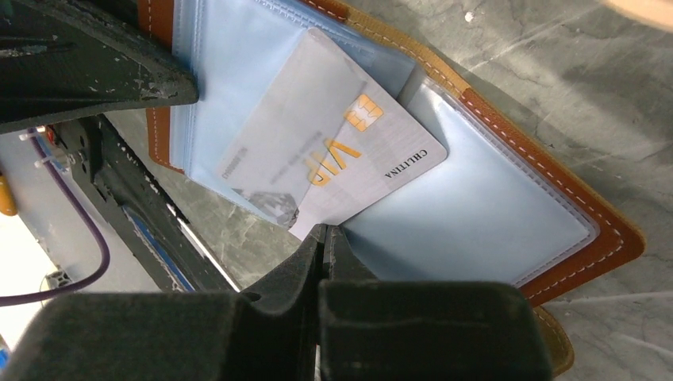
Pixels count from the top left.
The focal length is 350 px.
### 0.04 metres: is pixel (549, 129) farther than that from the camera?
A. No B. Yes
B. Yes

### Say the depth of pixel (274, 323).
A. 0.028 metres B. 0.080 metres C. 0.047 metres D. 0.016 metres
C. 0.047 metres

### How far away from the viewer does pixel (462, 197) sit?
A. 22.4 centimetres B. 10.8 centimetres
B. 10.8 centimetres

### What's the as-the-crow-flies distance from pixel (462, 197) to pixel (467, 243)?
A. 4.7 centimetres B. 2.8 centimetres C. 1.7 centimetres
C. 1.7 centimetres

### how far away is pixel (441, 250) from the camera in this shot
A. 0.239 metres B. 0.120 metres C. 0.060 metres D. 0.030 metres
B. 0.120 metres

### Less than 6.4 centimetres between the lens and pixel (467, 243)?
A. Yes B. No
B. No

